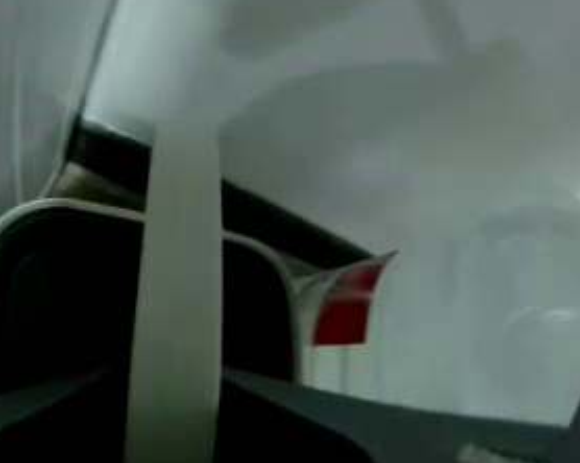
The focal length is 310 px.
Along the depth axis, the spot at pixel <368, 161> lies beyond the spot at pixel <238, 65> by 11.3 centimeters.
The camera depth at the spot at pixel <17, 38> is 7.8 centimeters.
The photo places the spot at pixel <213, 92> at a depth of 27.1 centimeters.
